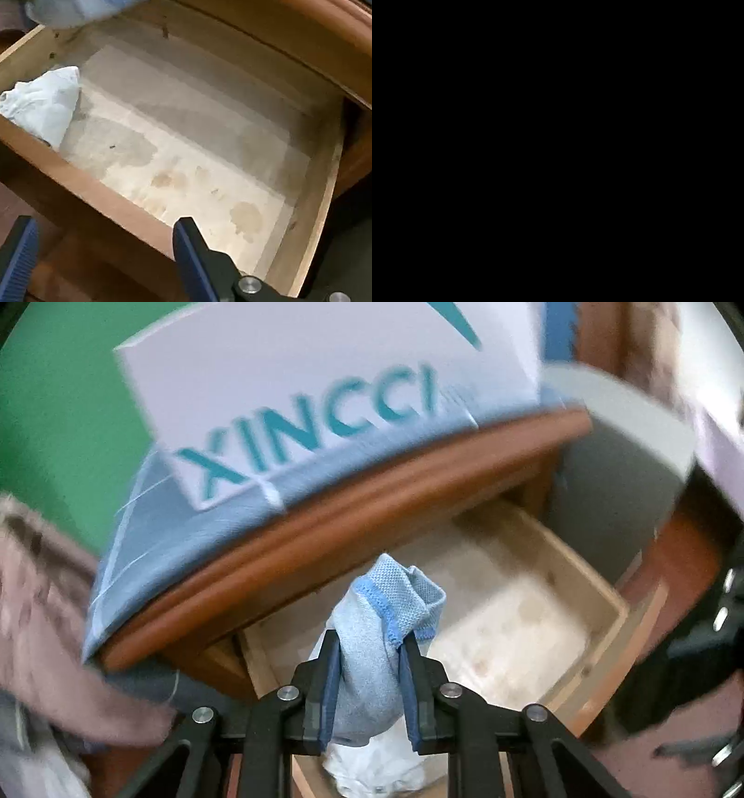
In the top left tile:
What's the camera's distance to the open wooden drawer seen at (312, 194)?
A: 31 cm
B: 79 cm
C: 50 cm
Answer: A
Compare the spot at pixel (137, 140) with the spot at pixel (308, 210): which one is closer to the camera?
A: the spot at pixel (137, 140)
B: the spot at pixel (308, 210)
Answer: B
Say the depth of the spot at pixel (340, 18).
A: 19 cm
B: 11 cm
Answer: A
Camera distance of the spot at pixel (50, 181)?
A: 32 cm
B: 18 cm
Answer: B
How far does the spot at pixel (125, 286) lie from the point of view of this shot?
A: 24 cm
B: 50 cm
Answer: B
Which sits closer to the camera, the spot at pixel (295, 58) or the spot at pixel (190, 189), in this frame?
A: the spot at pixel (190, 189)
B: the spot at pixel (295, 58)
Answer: B
